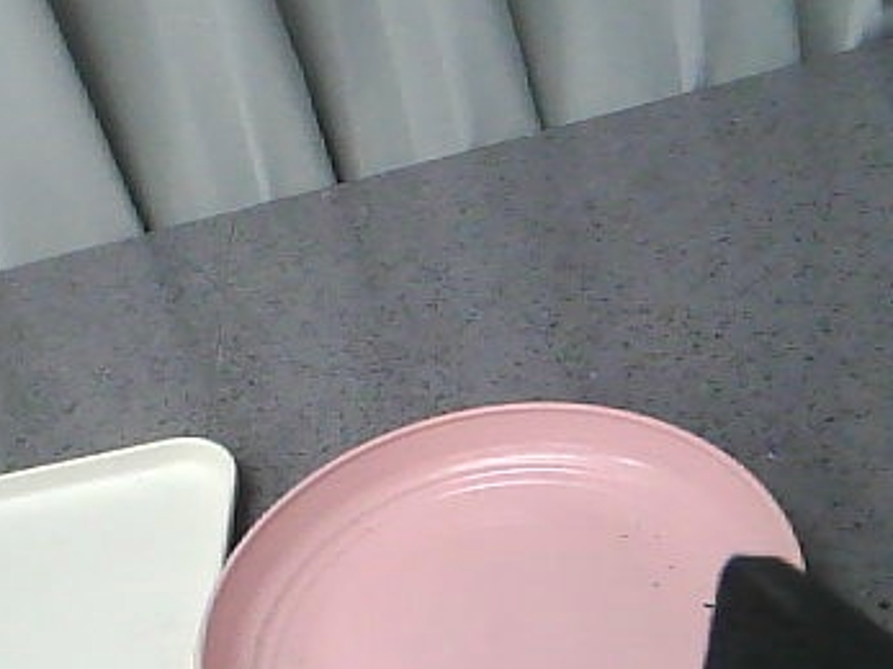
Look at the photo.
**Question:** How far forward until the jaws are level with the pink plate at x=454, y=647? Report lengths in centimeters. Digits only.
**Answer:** 26.4

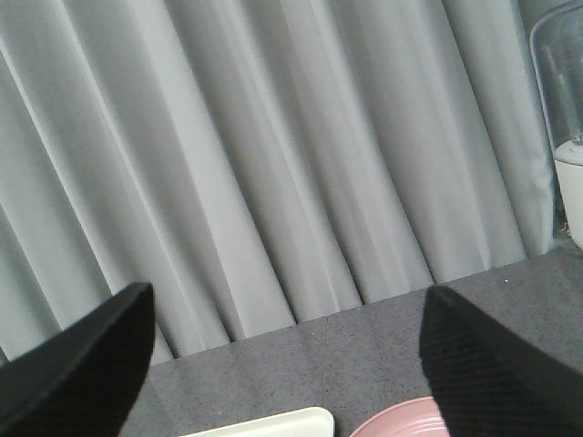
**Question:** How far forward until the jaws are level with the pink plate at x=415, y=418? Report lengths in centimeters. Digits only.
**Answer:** 26.4

